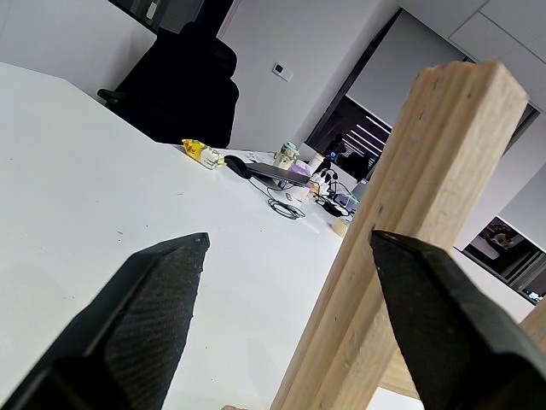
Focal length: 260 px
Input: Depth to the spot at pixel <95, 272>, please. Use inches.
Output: Looks like 8.3 inches.
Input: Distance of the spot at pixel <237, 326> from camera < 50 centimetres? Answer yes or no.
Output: Yes.
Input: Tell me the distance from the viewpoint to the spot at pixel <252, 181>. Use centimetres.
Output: It's 78.9 centimetres away.
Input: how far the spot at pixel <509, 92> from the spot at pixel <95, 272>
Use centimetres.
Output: approx 27.6 centimetres
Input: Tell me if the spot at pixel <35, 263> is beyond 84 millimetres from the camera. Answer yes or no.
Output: Yes.
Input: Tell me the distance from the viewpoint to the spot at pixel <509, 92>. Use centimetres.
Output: Its depth is about 9.2 centimetres.
